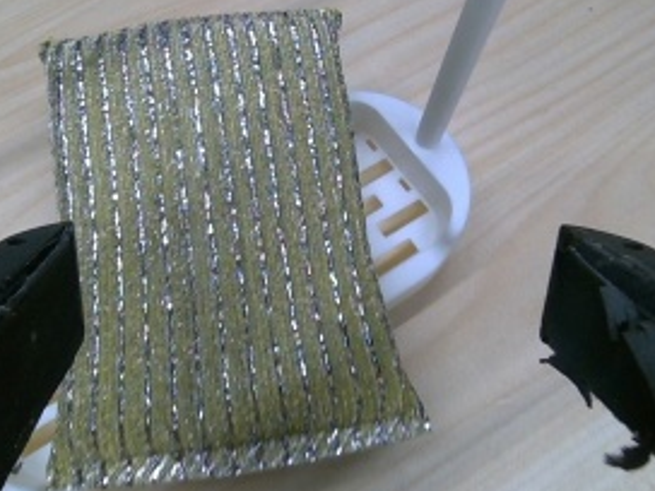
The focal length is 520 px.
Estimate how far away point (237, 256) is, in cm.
14.1
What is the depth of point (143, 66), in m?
0.152
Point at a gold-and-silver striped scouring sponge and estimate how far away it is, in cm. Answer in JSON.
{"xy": [234, 379], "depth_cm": 12.8}
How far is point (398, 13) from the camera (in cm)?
21.4
